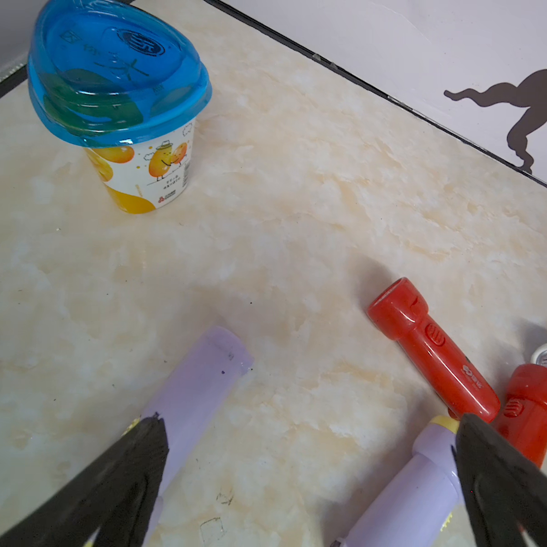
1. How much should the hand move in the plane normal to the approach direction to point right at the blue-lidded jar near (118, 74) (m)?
Left by 0.105 metres, up by 0.099 metres
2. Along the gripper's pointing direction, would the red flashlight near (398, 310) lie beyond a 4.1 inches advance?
Yep
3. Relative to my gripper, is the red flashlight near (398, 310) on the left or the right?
Right
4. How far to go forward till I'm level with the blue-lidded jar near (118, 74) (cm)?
~13.5 centimetres
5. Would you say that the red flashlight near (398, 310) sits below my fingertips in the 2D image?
Nope
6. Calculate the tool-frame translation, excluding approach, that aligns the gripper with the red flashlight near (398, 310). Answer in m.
Right by 0.074 metres, down by 0.053 metres
